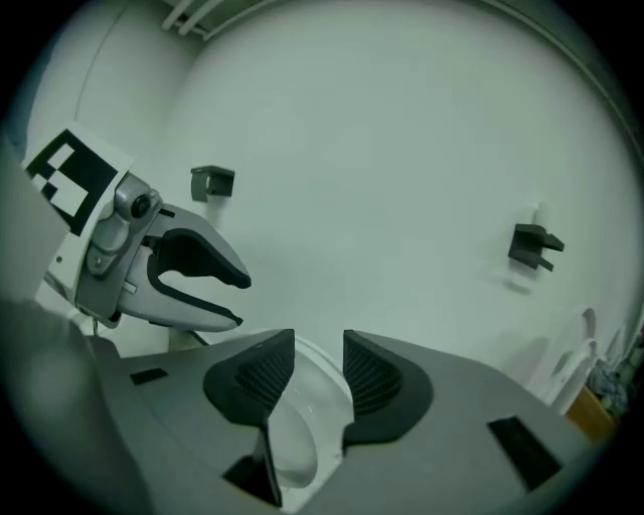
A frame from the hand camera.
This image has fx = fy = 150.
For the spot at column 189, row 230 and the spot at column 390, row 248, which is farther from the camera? The spot at column 390, row 248.
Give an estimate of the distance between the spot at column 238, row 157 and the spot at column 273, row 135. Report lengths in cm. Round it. 17 cm.
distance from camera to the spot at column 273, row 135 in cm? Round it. 44 cm.
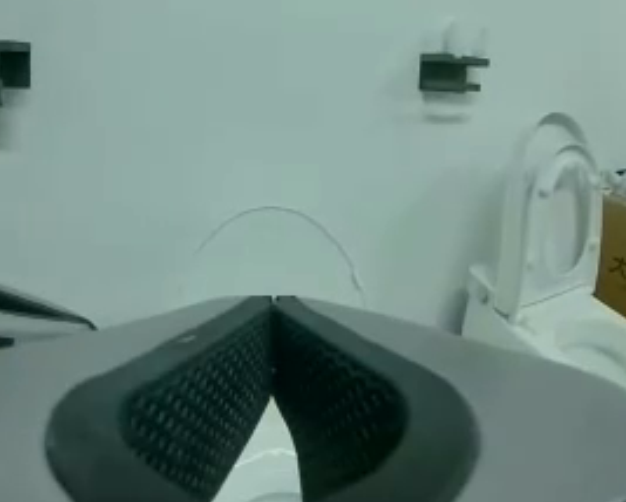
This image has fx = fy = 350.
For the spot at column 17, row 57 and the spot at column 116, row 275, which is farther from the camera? The spot at column 116, row 275.
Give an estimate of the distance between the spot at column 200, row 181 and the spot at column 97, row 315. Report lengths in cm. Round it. 46 cm.
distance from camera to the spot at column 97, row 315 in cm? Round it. 87 cm.
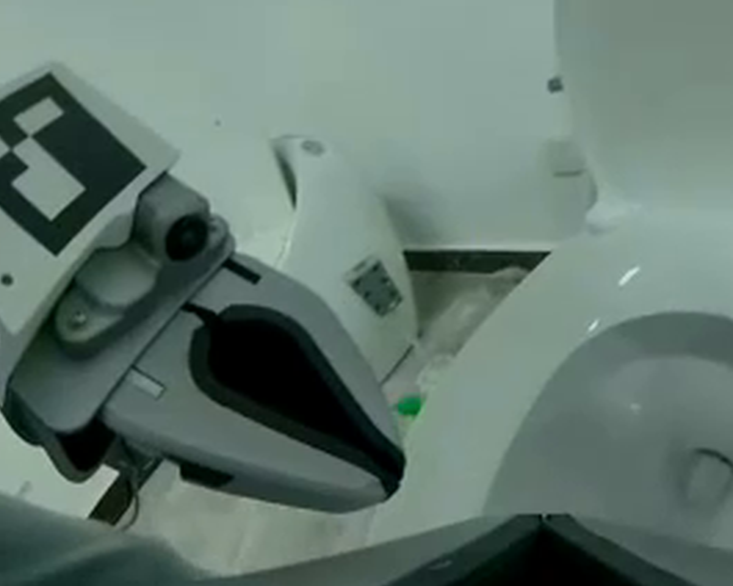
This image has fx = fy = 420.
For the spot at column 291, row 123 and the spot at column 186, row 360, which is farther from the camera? The spot at column 291, row 123.
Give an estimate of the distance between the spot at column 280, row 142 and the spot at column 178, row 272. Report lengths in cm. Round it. 95 cm.
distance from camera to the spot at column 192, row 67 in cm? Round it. 158 cm.
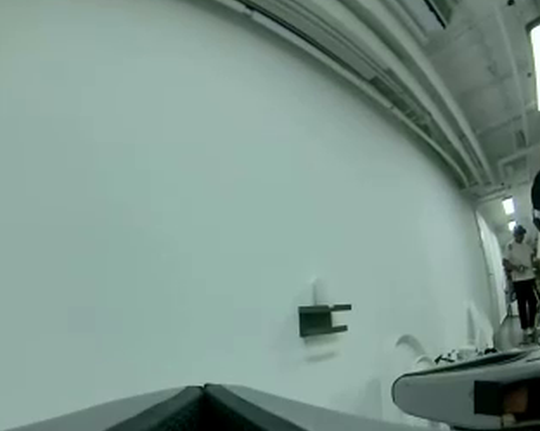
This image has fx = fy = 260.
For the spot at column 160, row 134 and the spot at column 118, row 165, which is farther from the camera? The spot at column 160, row 134.
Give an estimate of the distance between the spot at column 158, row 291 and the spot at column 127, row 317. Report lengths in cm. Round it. 10 cm.
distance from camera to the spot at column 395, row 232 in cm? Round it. 150 cm.
